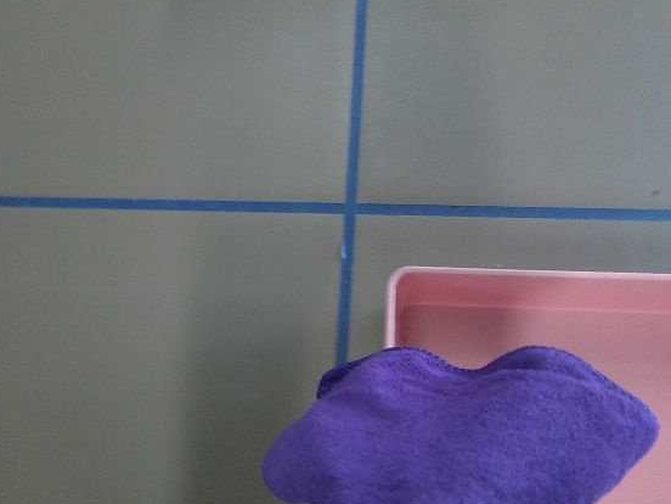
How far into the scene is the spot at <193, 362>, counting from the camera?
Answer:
I'd estimate 46.2 cm.
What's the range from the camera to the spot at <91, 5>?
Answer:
About 54.9 cm.
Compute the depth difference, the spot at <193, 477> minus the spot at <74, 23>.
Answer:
Close to -10.4 cm.
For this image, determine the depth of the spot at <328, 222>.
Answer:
I'd say 48.0 cm.
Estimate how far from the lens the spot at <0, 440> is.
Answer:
Estimated at 45.9 cm.
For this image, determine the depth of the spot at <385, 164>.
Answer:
About 48.8 cm from the camera.
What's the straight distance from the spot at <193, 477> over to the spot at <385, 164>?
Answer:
The distance is about 29.8 cm.
